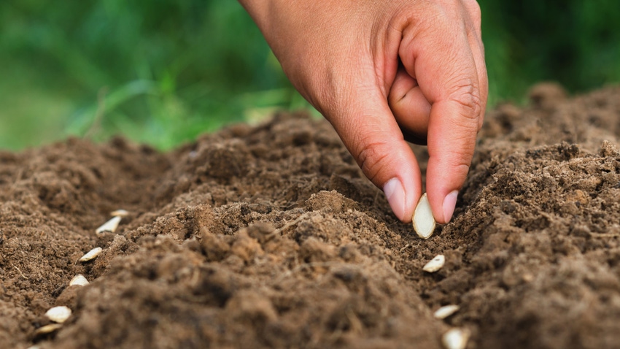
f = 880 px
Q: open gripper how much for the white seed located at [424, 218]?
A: approx. 0.8 cm
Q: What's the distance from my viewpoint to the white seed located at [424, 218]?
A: approx. 32.1 cm
